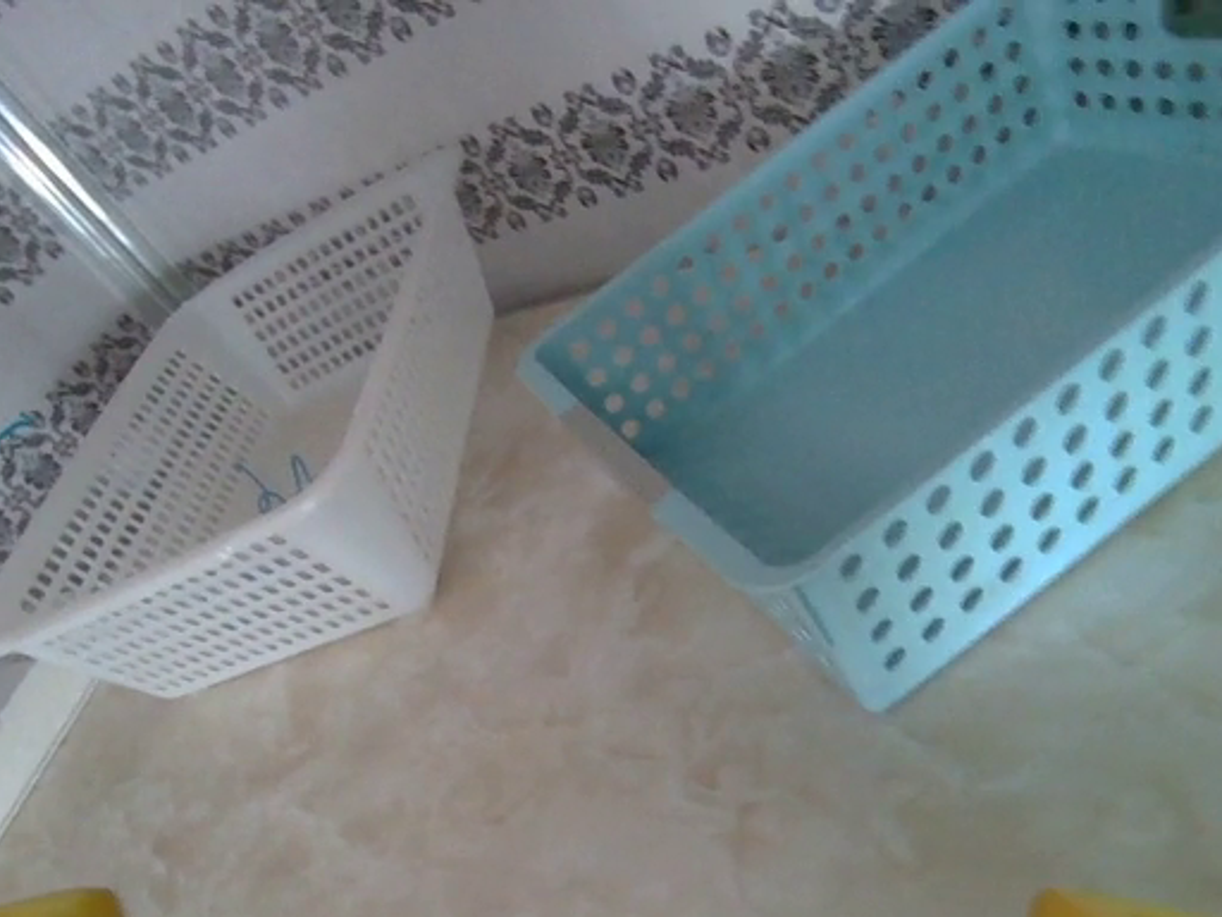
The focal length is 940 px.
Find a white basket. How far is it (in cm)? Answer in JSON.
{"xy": [330, 357], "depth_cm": 69.0}
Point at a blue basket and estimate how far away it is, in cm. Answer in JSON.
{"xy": [1032, 273], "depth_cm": 39.2}
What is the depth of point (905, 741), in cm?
29.2
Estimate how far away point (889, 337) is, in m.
0.41
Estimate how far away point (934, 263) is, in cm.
43.0
